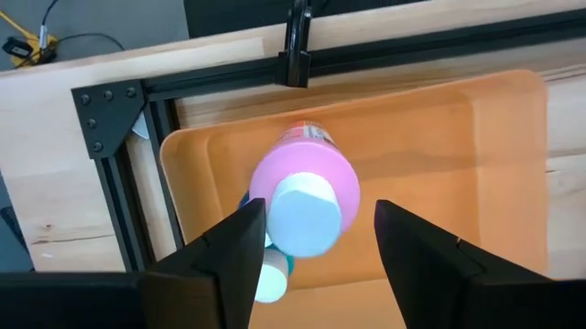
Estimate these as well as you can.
1. How far ahead, along the approach direction, is the tall pink paint bottle from the gripper fingers in metres?
0.010 m
2. Find the left/right offset of the tall pink paint bottle relative to the tips of the gripper. Measure in metres.
Left 0.007 m
